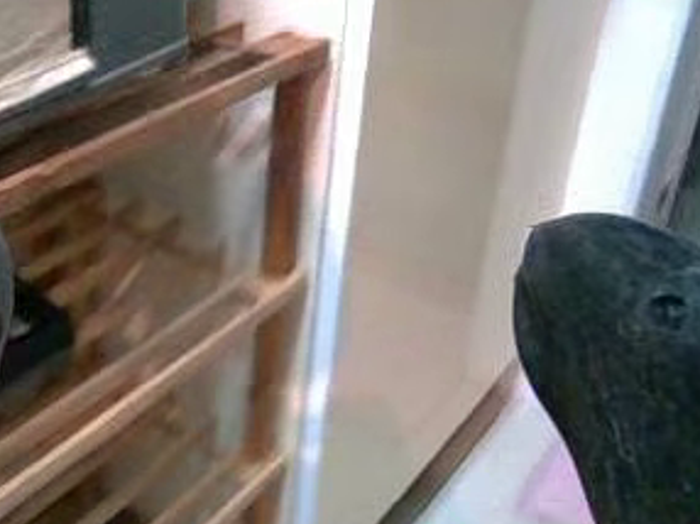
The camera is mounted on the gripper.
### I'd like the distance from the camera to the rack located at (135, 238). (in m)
The camera is 0.757 m from the rack located at (135, 238).

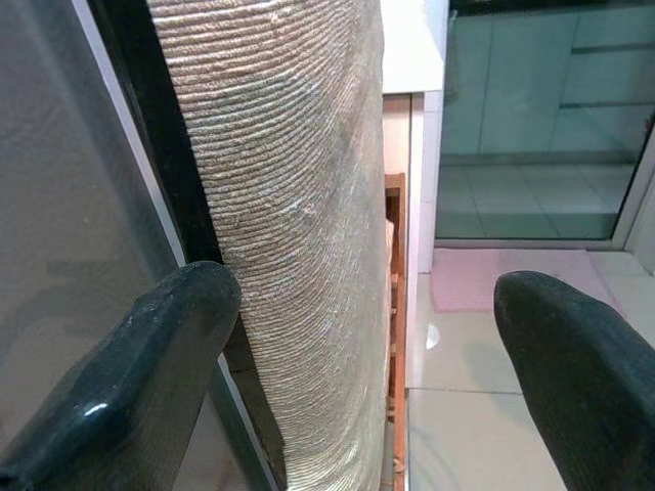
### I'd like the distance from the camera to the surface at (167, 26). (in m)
The camera is 0.077 m from the surface at (167, 26).

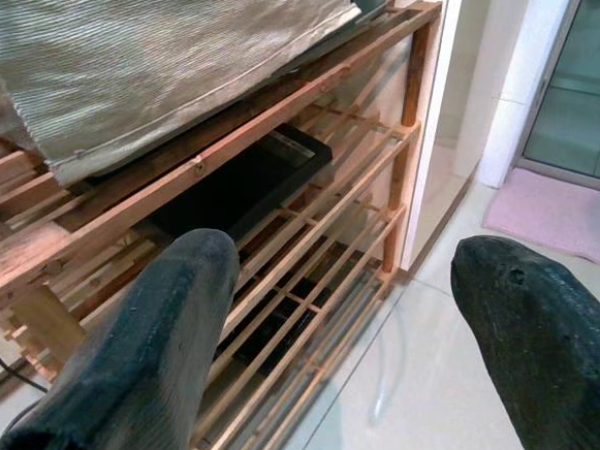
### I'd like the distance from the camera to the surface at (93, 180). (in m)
The camera is 0.280 m from the surface at (93, 180).

